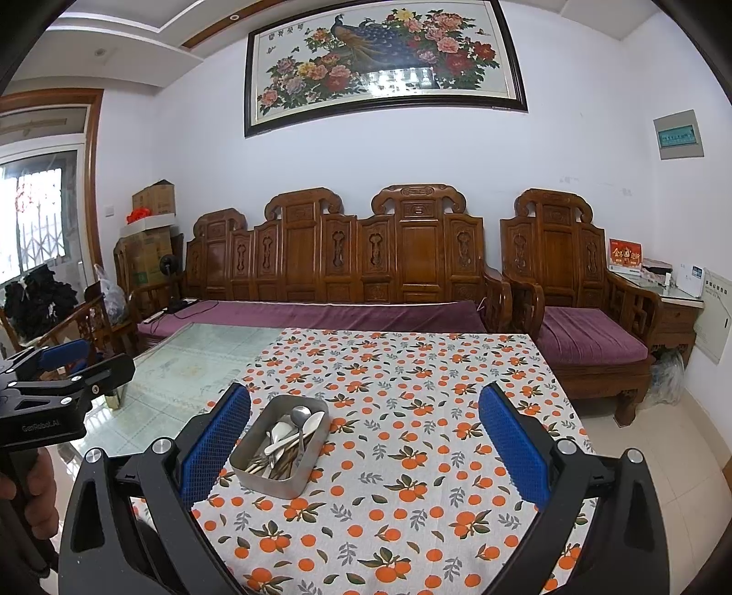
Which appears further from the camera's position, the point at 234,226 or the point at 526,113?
the point at 234,226

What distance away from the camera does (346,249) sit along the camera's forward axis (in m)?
1.590

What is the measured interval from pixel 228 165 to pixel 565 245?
2252mm

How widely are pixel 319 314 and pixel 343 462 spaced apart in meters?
1.055

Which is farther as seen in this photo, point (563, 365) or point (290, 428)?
point (563, 365)

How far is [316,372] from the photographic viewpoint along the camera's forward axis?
720mm

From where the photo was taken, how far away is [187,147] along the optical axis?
169.3cm

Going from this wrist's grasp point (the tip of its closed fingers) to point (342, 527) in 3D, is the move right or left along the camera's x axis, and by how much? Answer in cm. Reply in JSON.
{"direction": "left", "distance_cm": 3.2}

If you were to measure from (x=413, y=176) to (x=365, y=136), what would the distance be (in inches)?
14.83

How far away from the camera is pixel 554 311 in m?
1.213

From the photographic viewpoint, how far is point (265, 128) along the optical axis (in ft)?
4.991

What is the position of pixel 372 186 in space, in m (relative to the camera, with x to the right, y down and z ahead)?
(0.048, -0.702, 1.513)

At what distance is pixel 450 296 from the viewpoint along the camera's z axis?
1459 mm

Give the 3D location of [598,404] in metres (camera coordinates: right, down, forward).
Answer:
(1.007, 0.413, 0.848)

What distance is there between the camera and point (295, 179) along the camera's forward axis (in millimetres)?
1604

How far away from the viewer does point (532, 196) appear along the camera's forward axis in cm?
126.9

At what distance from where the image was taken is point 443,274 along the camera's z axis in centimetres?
146.4

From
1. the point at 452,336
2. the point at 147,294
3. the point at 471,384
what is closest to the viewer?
the point at 471,384

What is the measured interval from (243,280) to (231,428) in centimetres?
187.0

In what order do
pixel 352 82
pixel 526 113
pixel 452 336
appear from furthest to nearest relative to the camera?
1. pixel 352 82
2. pixel 526 113
3. pixel 452 336

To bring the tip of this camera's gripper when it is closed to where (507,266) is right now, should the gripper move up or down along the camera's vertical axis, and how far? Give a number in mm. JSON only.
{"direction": "up", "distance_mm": 270}

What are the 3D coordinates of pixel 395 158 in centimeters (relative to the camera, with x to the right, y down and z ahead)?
(17.7, -85.4, 143.1)

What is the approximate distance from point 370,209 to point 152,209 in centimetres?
173.1

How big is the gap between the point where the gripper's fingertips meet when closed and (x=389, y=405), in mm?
482

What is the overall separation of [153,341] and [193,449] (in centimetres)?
178.7

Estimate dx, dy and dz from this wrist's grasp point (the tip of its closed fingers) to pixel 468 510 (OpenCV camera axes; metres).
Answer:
(0.152, 0.259, 0.187)

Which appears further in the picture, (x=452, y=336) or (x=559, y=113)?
(x=559, y=113)
